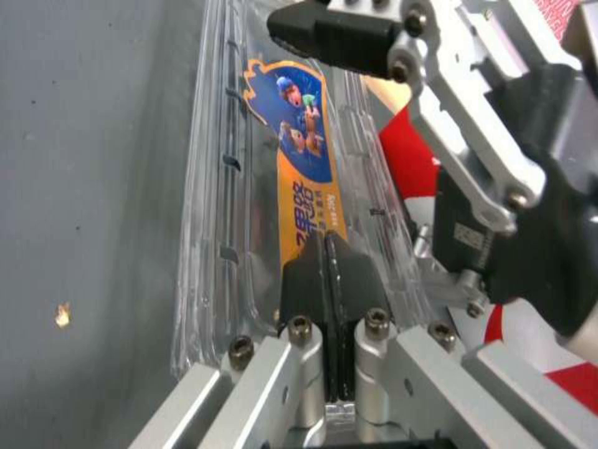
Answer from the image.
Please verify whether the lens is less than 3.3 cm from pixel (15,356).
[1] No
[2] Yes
1
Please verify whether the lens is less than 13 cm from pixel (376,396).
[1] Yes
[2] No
1
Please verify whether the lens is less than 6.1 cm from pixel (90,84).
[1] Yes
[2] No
2
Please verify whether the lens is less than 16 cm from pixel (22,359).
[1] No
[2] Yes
2
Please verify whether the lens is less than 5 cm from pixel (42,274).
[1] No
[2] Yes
1
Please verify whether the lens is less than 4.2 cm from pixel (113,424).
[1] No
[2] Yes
1
